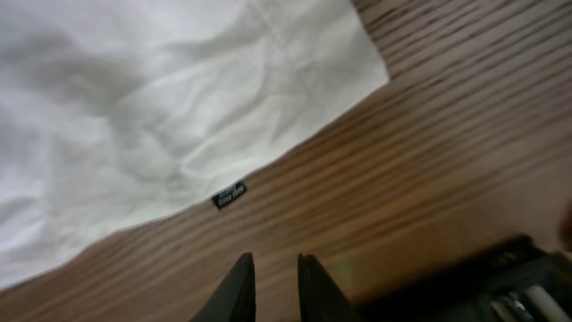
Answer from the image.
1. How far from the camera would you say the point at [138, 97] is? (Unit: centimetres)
10.6 centimetres
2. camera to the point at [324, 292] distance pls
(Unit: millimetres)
66 millimetres
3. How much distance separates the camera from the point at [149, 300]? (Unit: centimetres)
19.3 centimetres
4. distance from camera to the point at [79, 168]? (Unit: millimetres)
120 millimetres
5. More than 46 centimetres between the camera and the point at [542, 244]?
No
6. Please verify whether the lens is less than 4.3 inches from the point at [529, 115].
No
